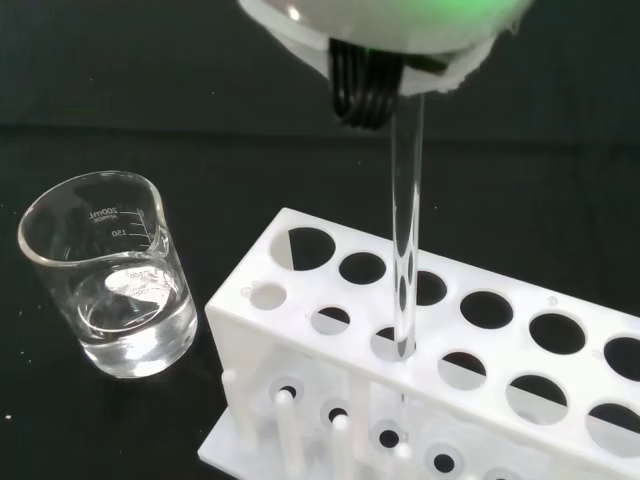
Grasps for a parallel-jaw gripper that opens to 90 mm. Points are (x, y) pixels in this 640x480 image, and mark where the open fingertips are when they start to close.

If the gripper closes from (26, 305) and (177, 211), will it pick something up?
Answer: Yes

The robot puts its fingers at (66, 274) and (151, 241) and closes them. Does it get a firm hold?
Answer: No

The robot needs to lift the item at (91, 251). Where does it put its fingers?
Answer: [[19, 293], [191, 224]]

